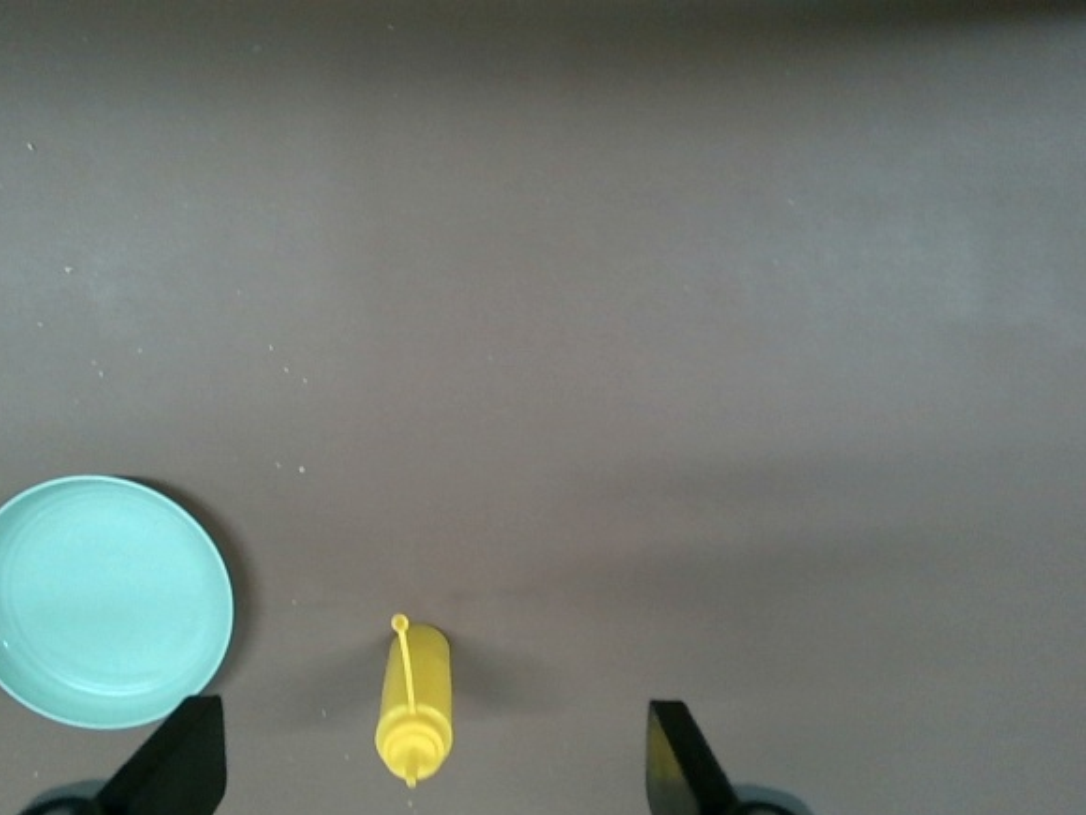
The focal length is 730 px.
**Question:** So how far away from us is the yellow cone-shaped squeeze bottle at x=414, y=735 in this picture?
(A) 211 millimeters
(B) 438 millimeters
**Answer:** B

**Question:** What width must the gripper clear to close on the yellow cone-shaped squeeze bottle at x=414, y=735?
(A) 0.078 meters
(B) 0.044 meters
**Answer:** B

